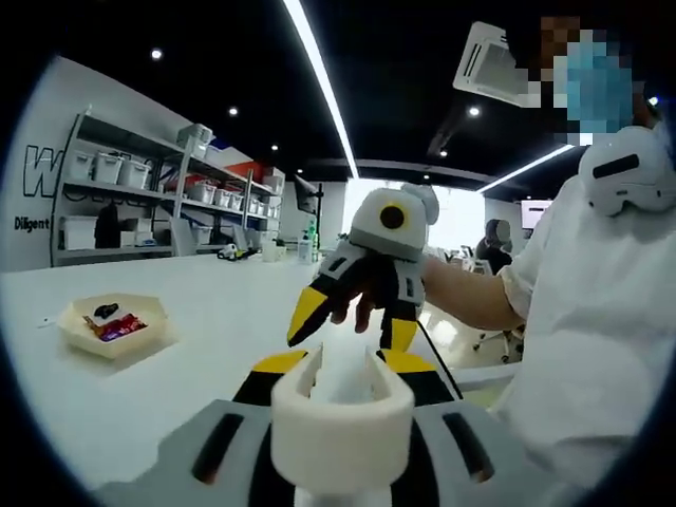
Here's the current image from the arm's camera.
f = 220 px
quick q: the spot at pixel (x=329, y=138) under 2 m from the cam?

No.

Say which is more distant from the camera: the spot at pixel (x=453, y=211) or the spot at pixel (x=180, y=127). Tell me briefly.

The spot at pixel (x=453, y=211), by depth.

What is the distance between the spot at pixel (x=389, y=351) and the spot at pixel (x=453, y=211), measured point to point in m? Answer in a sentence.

My estimate is 6.11 m.

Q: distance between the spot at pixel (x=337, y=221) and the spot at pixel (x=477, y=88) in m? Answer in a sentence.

It comes to 4.52 m.

